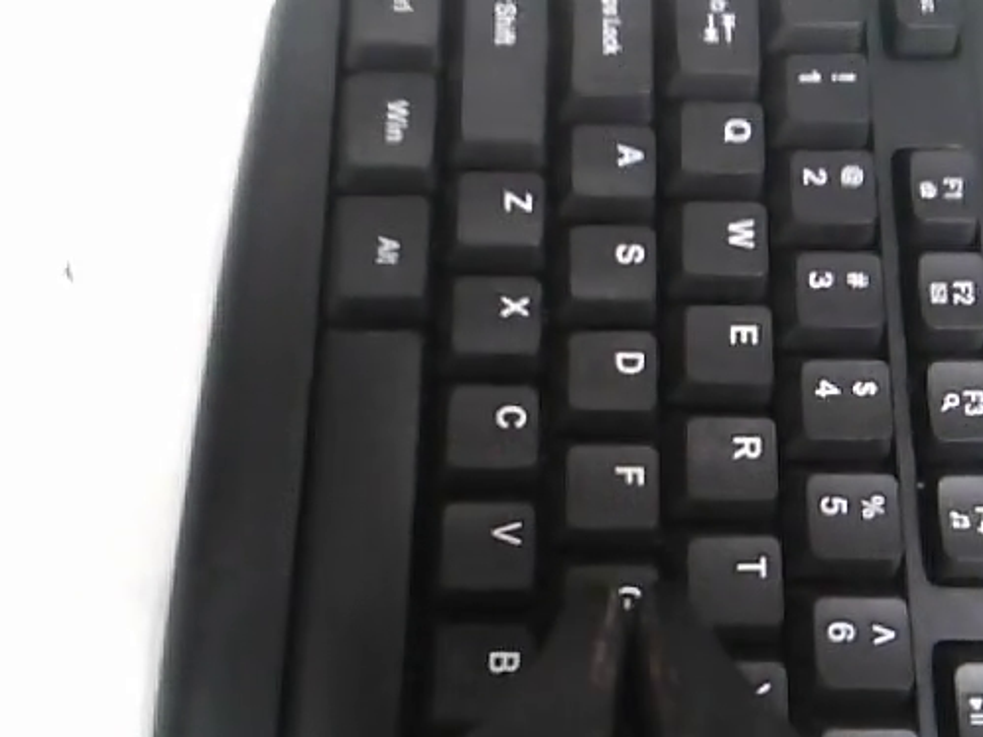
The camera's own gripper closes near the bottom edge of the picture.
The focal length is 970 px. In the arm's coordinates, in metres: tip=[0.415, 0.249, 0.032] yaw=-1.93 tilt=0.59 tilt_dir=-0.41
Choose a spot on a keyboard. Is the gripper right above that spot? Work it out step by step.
Keyboard: pixel (625, 294)
Spot straight below the gripper: (618, 698)
Error right in the picture ≈ 0.000 m
Error up in the picture ≈ 0.064 m
Picture right, in the arm's axes = (cos(yaw), sin(yaw)) = (cos(-1.93), sin(-1.93)) = (-0.352, -0.936)
Picture up, in the arm's axes = (-sin(yaw), cos(yaw)) = (0.936, -0.352)
Move = error right × picture right + error up × picture up = 0.000 × (-0.352, -0.936) + 0.064 × (0.936, -0.352) = (0.060, -0.023) m
New position = tip + move = (0.415, 0.249) + (0.060, -0.023) = (0.475, 0.226) m
Length of the move = √(0.060² + (-0.023)²) = 0.064 m
Lined up (within 0.02 m)? 0.064 ≥ 0.02, so no
